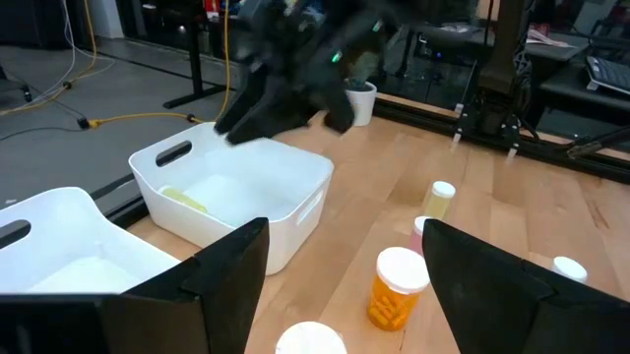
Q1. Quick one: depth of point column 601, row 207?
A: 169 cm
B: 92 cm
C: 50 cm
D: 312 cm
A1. C

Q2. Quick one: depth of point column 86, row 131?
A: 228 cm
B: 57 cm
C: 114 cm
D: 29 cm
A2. A

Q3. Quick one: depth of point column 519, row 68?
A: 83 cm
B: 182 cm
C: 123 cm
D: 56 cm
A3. D

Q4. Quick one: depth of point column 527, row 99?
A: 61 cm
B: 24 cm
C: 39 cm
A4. A

